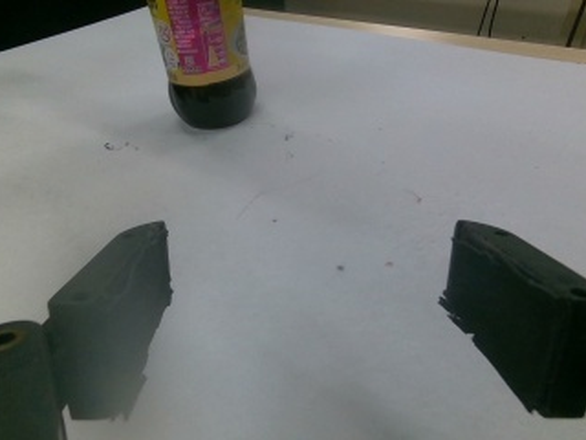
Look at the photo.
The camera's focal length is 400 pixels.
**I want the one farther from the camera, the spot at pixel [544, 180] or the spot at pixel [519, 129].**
spot at pixel [519, 129]

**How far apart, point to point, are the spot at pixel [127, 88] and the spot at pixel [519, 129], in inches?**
13

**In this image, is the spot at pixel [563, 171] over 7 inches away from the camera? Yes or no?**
Yes.

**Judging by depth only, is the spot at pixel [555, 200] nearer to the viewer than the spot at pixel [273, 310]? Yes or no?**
No.

